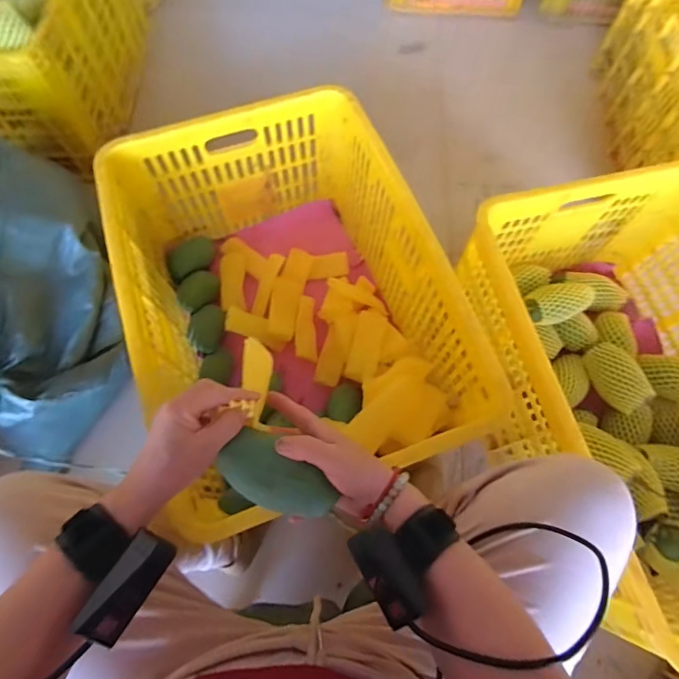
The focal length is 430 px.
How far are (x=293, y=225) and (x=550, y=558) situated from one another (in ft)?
2.629

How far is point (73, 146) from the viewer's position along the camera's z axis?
956mm

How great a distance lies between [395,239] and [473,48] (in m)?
0.958

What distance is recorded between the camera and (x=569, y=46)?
122.0 centimetres

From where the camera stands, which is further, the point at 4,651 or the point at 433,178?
the point at 433,178

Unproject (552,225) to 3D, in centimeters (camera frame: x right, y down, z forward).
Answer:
(36.0, -19.3, 72.3)

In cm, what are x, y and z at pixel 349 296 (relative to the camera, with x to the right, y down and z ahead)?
(2.0, -8.2, 81.1)

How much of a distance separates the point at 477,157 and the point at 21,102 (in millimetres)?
1031

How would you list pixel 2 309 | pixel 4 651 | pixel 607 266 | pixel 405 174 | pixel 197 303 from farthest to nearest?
pixel 405 174
pixel 607 266
pixel 197 303
pixel 2 309
pixel 4 651

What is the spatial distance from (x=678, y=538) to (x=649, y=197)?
1.775 ft

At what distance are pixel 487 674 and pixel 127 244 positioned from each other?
25.39 inches

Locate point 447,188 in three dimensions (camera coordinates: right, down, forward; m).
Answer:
(0.263, -0.366, 1.037)

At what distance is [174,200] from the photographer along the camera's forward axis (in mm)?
808

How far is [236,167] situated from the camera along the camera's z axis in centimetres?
78.8

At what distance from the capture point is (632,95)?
3.341 feet

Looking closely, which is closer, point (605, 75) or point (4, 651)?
point (4, 651)

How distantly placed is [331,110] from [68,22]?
0.597 m

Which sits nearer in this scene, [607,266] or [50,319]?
[50,319]

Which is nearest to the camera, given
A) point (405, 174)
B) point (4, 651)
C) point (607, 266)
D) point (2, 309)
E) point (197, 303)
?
point (4, 651)

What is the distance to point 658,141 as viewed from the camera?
0.898 meters

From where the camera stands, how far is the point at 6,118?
35.00 inches

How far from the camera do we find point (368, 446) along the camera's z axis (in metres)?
0.596

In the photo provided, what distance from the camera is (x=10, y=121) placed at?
2.945 feet
